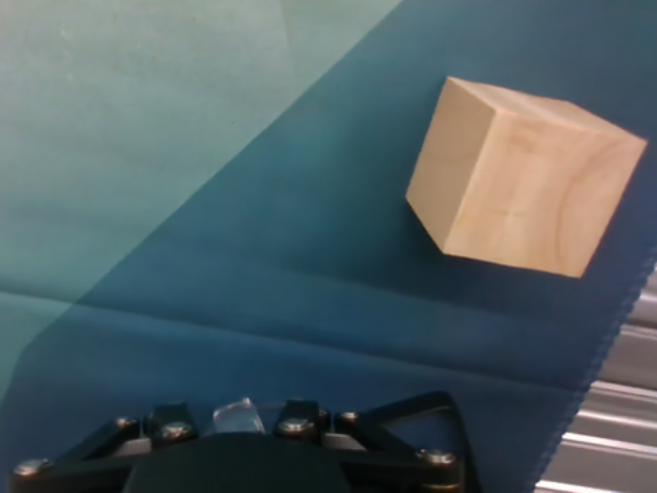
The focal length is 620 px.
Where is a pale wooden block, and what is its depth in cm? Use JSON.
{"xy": [526, 163], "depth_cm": 22.8}
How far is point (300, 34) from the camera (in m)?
0.264
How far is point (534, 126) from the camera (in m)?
0.222
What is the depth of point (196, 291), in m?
0.317
